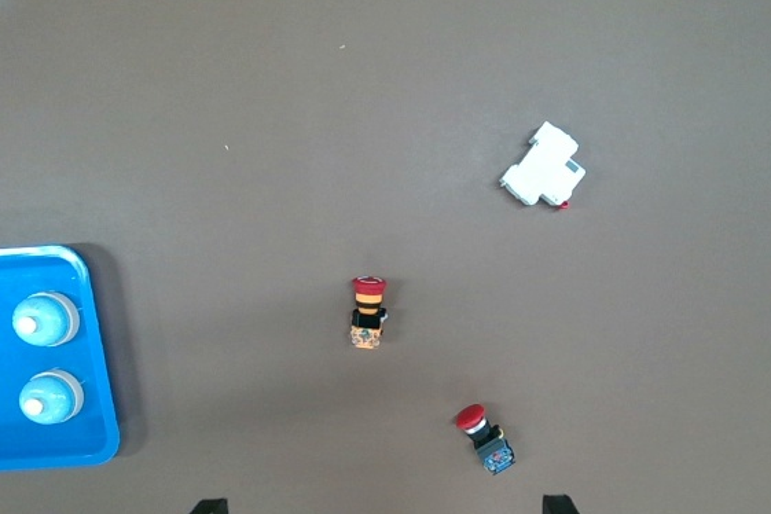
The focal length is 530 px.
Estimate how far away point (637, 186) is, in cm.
58.0
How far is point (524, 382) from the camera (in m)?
0.624
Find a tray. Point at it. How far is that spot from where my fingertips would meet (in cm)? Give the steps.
Where the fingertips would meet: pixel (386, 506), depth ≈ 16.4 cm
Tray: pixel (13, 441), depth ≈ 65.7 cm
Ahead = object depth − fingertip depth = 65.7 − 16.4 = 49.3 cm
Right of the fingertips ≈ -49.8 cm
Down from the fingertips ≈ 10.1 cm
Straight-line distance = √(ahead² + right² + down²) = √(49.3² + (-49.8)² + 10.1²) = 70.8 cm
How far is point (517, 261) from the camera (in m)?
0.599
